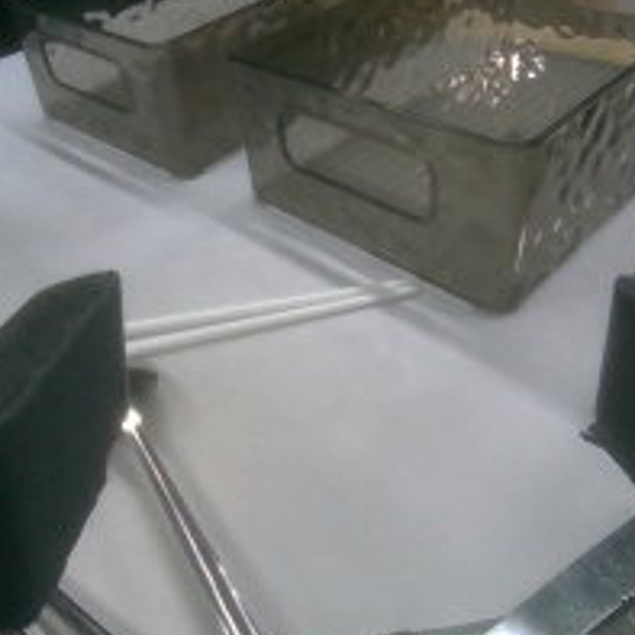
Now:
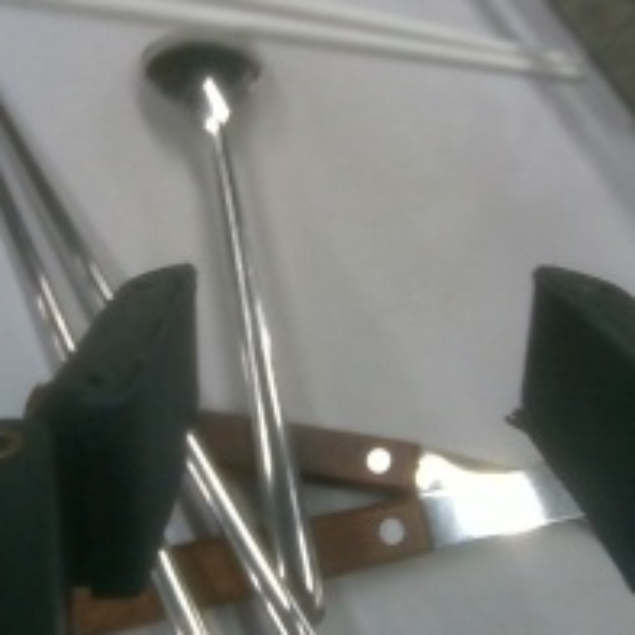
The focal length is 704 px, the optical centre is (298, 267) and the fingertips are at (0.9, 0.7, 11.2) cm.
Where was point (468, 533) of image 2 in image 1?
out of view
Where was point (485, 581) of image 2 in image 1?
out of view
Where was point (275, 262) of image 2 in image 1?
[222, 524]
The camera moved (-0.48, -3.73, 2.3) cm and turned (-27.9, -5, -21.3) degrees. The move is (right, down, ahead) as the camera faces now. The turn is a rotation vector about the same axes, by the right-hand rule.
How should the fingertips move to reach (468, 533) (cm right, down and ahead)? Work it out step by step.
Match in image 1: out of view, so can't triangulate
Depth ≈ 17.0 cm
Right of the camera = (x − centre x) × depth / focal length = (468 − 298) × 17.0 / 704 = 4.1 cm
Down from the camera = (y − centre y) × depth / focal length = (533 − 267) × 17.0 / 704 = 6.4 cm
Offset = (right, down, depth) − fingertips = (4.1, 6.4, 17.0) − (0.9, 0.7, 11.2) = (3.2, 5.7, 5.8) cm
Between the fingers? no
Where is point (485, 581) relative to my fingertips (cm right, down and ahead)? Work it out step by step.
Match in image 1: out of view, so can't triangulate
Depth ≈ 17.3 cm
Right of the camera = (x − centre x) × depth / focal length = (485 − 298) × 17.3 / 704 = 4.6 cm
Down from the camera = (y − centre y) × depth / focal length = (581 − 267) × 17.3 / 704 = 7.7 cm
Offset = (right, down, depth) − fingertips = (4.6, 7.7, 17.3) − (0.9, 0.7, 11.2) = (3.7, 7.0, 6.1) cm
Between the fingers? no
